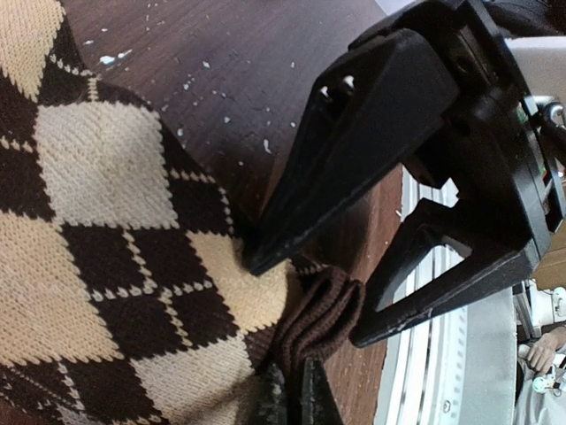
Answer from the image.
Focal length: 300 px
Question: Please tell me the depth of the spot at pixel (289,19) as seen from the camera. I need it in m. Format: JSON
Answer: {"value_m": 0.175}

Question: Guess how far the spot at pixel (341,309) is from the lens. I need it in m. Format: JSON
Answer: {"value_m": 0.101}

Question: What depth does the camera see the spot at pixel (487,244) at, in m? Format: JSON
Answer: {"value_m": 0.092}

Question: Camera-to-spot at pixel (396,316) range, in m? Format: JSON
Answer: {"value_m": 0.101}

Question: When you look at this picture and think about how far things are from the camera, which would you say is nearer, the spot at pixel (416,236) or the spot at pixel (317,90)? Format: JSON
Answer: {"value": "spot at pixel (317,90)"}

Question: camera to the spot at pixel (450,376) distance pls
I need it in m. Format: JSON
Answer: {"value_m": 0.192}

